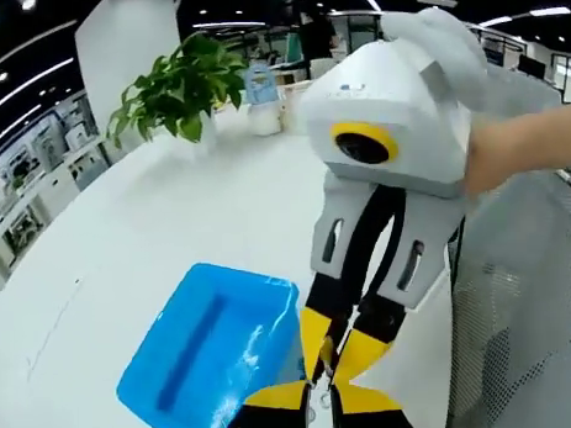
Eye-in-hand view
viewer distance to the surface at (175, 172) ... 0.635 m
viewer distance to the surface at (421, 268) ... 0.111 m
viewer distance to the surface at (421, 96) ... 0.072 m
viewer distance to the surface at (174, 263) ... 0.349 m
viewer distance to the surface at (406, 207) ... 0.123 m
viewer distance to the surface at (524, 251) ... 0.178 m
